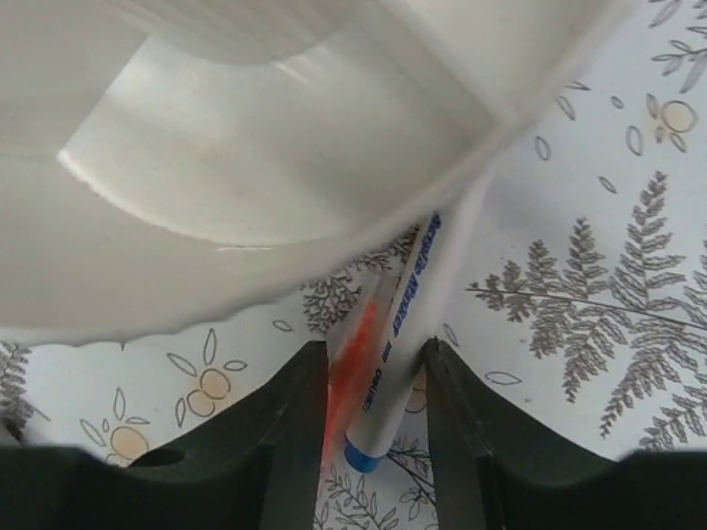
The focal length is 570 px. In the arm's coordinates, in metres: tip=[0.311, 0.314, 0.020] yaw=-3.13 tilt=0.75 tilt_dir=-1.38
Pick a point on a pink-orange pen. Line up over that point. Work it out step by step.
Pink-orange pen: at (349, 363)
Spot straight below the gripper: (376, 355)
Error right in the image ≈ -0.008 m
Error up in the image ≈ -0.003 m
Image right, in the arm's axes = (cos(yaw), sin(yaw)) = (cos(-3.13), sin(-3.13)) = (-1.000, -0.012)
Image up, in the arm's axes = (-sin(yaw), cos(yaw)) = (0.012, -1.000)
Move = error right × image right + error up × image up = -0.008 × (-1.000, -0.012) + (-0.003) × (0.012, -1.000) = (0.008, 0.003) m
Target = tip + move = (0.311, 0.314) + (0.008, 0.003) = (0.319, 0.317) m
Length of the move = √(0.008² + 0.003²) = 0.009 m
Lined up already (within 0.02 m)? 0.009 < 0.02, so yes
